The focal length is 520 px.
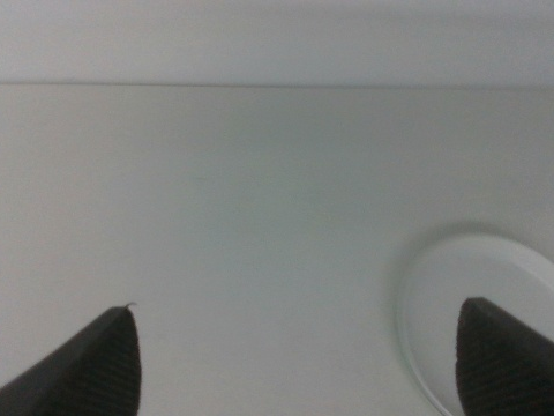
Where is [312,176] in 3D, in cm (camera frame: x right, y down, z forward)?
(3.6, -3.2, 52.8)

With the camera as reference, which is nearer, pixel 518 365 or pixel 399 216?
pixel 518 365

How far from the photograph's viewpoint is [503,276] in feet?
1.644

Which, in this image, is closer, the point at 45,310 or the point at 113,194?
the point at 45,310

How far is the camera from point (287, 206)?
504 millimetres

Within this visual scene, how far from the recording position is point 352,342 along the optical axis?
17.42 inches

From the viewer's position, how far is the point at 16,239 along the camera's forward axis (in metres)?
0.439

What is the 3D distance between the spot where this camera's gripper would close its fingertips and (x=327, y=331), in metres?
0.336

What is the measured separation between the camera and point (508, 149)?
599 millimetres

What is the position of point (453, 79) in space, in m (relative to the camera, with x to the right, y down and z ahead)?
(0.209, -0.153, 0.620)

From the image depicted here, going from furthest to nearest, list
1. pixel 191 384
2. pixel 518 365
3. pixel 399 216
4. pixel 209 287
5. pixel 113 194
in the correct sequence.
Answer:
pixel 399 216 → pixel 113 194 → pixel 209 287 → pixel 191 384 → pixel 518 365

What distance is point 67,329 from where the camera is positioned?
1.329 ft

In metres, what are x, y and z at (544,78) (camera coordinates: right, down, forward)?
(0.332, -0.162, 0.649)

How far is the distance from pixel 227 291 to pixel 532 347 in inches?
14.48

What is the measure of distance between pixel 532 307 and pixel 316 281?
0.682 feet

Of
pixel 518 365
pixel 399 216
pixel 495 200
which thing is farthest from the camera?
pixel 495 200

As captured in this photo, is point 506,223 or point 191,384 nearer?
point 191,384

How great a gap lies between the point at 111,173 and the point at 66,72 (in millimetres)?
114

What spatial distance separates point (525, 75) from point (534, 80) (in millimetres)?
19

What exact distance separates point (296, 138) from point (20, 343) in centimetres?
31.6

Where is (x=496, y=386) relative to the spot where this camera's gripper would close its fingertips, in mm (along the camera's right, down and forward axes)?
(36, 5, -20)

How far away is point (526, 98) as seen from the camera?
0.650 meters

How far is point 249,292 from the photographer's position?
44.9cm

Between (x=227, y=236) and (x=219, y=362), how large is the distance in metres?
0.114

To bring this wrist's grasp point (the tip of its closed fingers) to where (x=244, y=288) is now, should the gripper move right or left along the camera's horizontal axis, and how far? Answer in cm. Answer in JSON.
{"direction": "left", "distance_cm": 3.4}

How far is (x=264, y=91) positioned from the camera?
0.576 metres

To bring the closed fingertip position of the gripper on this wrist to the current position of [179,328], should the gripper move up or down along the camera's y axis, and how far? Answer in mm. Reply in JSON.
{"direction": "down", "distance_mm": 68}
